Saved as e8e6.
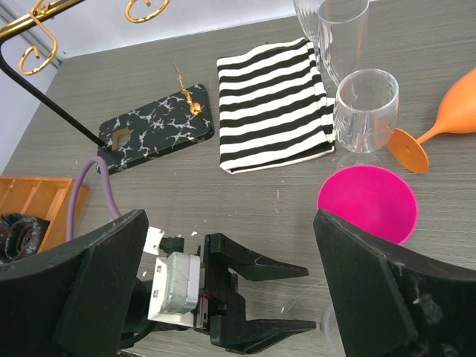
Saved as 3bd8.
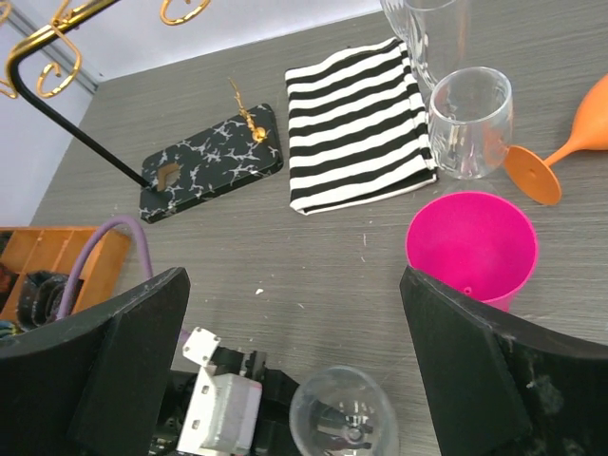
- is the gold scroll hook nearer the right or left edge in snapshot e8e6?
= left
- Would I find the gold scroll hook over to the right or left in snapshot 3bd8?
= left
